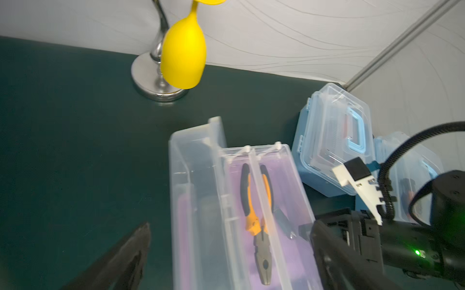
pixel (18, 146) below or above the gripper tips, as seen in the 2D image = above
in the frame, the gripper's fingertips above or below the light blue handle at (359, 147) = below
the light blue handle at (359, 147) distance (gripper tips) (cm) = 39.4
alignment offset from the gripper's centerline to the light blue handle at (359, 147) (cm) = 28.7 to the right, 8.7 down
